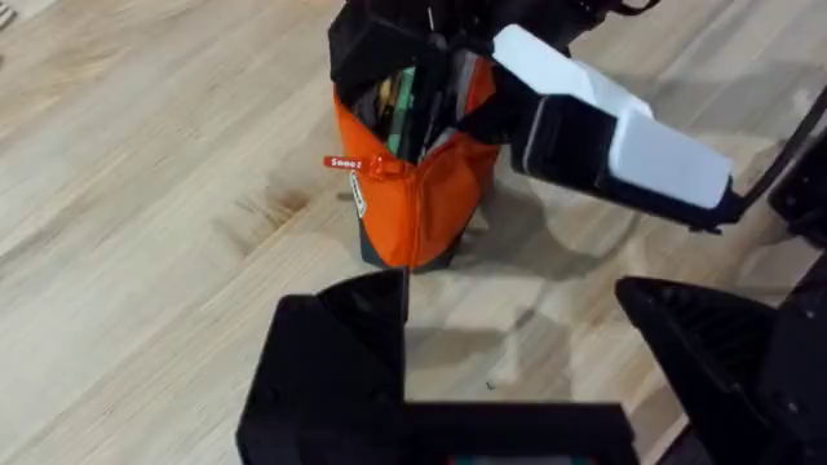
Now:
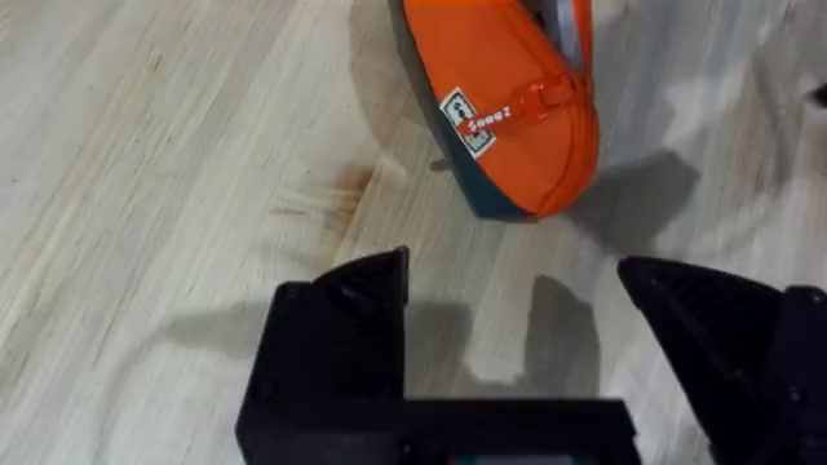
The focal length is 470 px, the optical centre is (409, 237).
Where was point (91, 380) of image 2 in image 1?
[89, 259]
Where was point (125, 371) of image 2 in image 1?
[109, 262]
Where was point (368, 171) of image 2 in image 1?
[308, 198]
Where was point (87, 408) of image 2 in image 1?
[80, 274]
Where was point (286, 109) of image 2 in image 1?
[274, 141]
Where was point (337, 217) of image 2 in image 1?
[271, 222]
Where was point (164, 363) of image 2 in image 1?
[131, 267]
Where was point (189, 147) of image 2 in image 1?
[205, 145]
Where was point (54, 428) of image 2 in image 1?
[60, 277]
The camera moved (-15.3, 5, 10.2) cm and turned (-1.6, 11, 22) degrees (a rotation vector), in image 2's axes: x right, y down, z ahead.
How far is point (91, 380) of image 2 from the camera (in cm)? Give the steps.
Match in image 1: (89, 259)
Lens distortion: small
Without the rotation = (89, 259) rotated by (1.6, -11, -22) degrees = (-24, 405)
Shift in x = -24 − 91 = -115 px
Pixels from centre = -24 − 409 = -433 px
Depth = (focal length × move right − pixels from centre × move ahead) / shift = (470 × (-15.3) − (-433) × 10.2) / (-115) = (-7191 − (-4416.6)) / (-115) = -2774.4 / (-115) = 24.1 cm
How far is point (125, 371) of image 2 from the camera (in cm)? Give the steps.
Match in image 1: (109, 262)
Lens distortion: small
Without the rotation = (109, 262) rotated by (1.6, -11, -22) degrees = (2, 398)
Shift in x = 2 − 125 = -123 px
Pixels from centre = 2 − 409 = -407 px
Depth = (focal length × move right − pixels from centre × move ahead) / shift = (470 × (-15.3) − (-407) × 10.2) / (-123) = (-7191 − (-4151.4)) / (-123) = -3039.6 / (-123) = 24.7 cm
